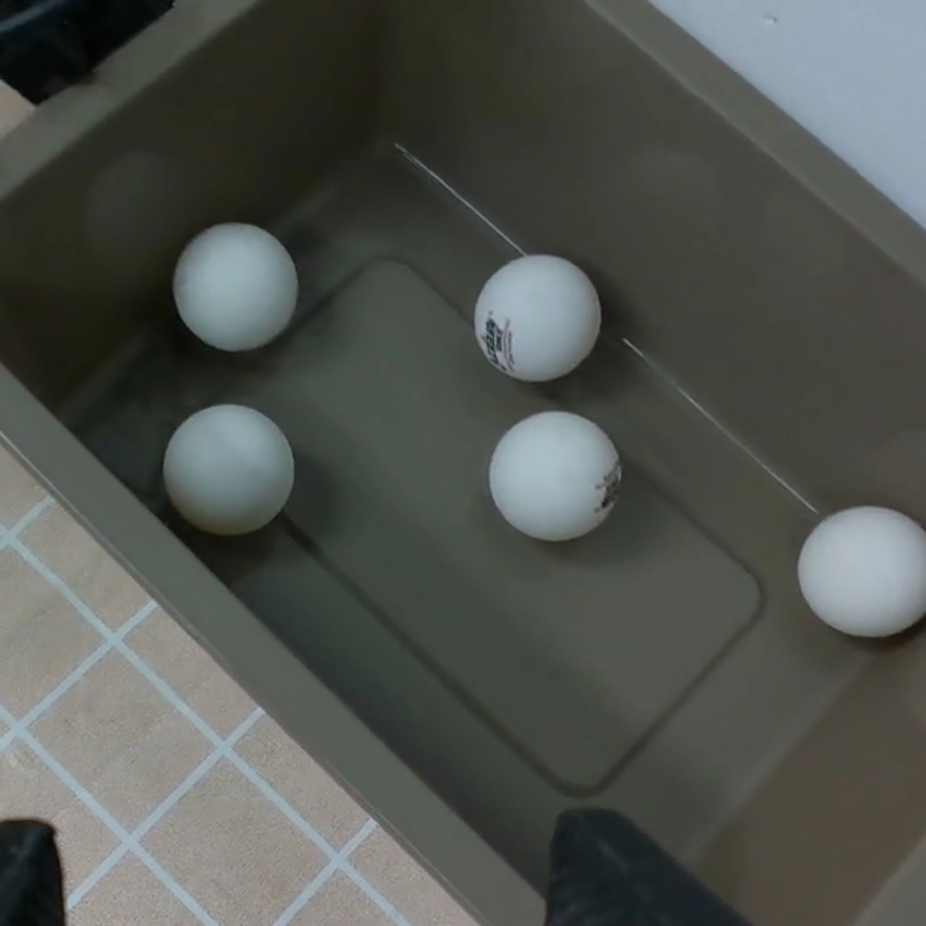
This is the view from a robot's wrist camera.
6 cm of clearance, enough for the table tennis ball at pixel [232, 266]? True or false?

True.

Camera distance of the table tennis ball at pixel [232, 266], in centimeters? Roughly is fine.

43

